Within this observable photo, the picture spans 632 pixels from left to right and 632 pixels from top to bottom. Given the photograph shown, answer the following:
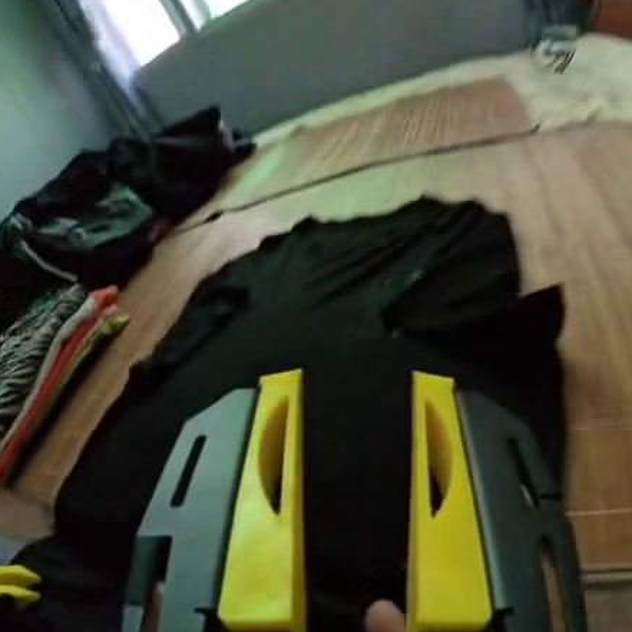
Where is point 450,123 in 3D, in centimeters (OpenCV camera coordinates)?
(32.3, -49.7, 92.4)

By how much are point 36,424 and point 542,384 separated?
0.830 meters

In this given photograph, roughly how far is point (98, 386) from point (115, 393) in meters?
0.077

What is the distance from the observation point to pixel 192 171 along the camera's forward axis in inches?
53.60

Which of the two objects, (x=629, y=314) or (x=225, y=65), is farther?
(x=225, y=65)

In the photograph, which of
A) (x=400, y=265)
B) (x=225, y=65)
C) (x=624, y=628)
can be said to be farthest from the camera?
(x=225, y=65)

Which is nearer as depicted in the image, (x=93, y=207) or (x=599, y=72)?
(x=599, y=72)

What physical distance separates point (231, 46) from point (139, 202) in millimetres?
1588

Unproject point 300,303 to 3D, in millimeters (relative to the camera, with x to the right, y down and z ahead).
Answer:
(-22, -19, 562)

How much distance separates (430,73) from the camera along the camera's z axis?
1554 mm

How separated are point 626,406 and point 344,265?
42.0cm

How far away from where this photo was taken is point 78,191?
1.190m

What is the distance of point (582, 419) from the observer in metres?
0.261

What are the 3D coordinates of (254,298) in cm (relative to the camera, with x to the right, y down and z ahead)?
(-9.8, -2.9, 63.2)

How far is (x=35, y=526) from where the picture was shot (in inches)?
18.87

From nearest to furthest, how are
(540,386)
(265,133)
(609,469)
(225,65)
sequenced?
1. (609,469)
2. (540,386)
3. (265,133)
4. (225,65)

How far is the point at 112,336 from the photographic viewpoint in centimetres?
81.6

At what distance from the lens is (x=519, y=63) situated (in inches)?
49.27

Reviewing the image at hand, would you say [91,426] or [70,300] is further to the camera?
[70,300]

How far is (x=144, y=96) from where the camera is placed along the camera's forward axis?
8.649 feet

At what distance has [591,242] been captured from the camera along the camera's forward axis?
1.348 feet

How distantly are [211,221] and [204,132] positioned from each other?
0.593 meters

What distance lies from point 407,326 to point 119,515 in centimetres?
40.2
